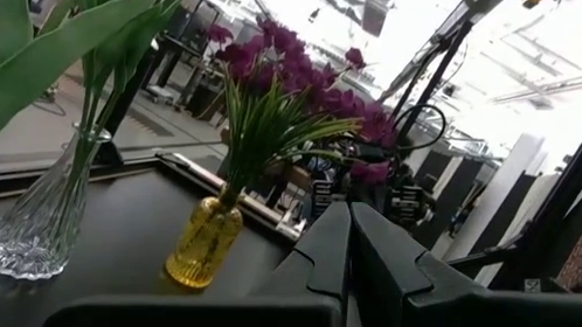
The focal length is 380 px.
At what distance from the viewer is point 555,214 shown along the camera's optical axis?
681mm

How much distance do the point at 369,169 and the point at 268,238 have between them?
26.6 centimetres

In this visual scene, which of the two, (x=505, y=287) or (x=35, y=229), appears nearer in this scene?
(x=35, y=229)

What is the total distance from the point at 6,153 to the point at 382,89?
4.194 m

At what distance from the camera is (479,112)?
4.867 metres

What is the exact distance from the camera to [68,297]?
36.3cm

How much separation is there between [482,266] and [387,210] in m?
0.282

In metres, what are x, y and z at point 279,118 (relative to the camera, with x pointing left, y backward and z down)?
(0.012, -0.425, -0.050)

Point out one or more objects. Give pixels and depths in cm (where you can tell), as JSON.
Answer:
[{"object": "clear glass vase", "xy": [42, 217]}, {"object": "yellow vase", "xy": [205, 242], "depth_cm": 45.7}]

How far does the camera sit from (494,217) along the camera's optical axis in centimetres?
412.6

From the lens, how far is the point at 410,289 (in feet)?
0.197

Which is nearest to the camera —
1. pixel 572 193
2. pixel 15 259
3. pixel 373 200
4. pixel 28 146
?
pixel 15 259

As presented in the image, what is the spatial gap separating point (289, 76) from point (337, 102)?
6.4 cm

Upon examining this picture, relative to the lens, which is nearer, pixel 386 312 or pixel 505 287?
pixel 386 312

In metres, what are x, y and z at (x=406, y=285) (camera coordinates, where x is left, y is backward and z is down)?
(-0.019, -0.062, 0.020)

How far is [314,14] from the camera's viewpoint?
507.5 centimetres

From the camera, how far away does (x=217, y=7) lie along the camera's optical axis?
17.287ft

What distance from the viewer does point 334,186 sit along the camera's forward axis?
1.998 feet
